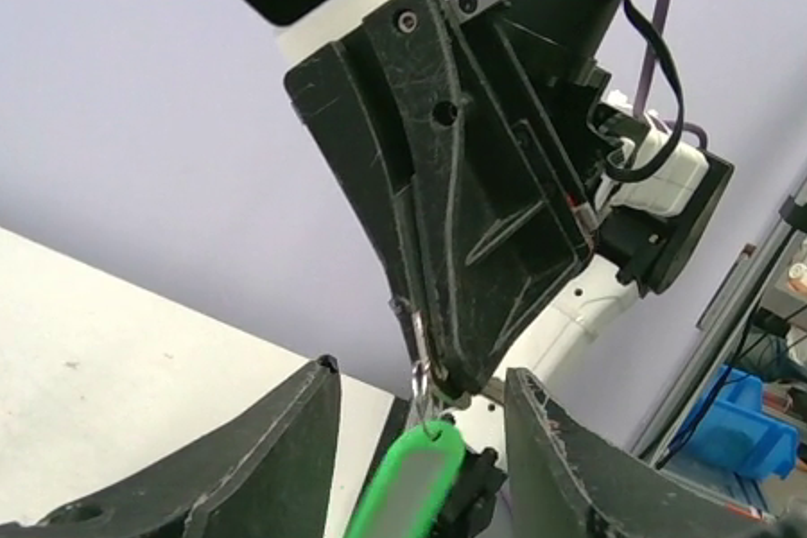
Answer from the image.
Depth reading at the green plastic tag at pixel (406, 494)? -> About 154 mm.
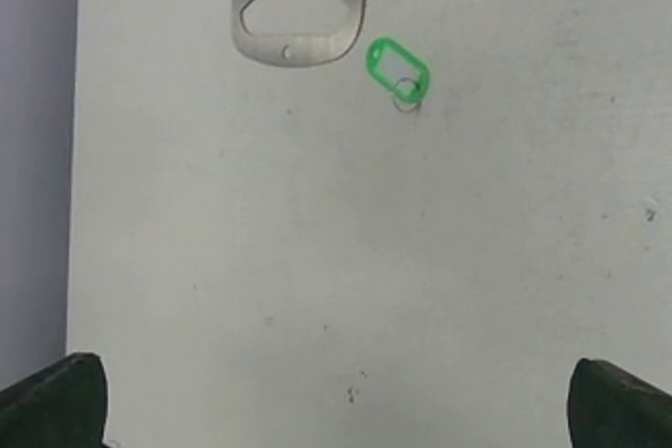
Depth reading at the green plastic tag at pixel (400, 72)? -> About 428 mm.
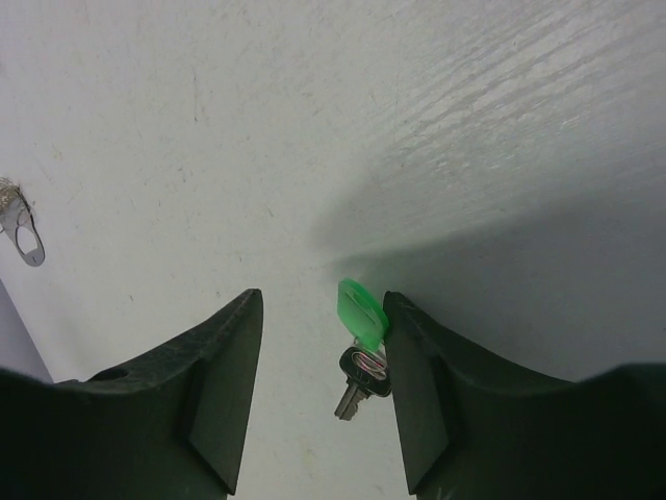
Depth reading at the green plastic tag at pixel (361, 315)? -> About 135 mm.
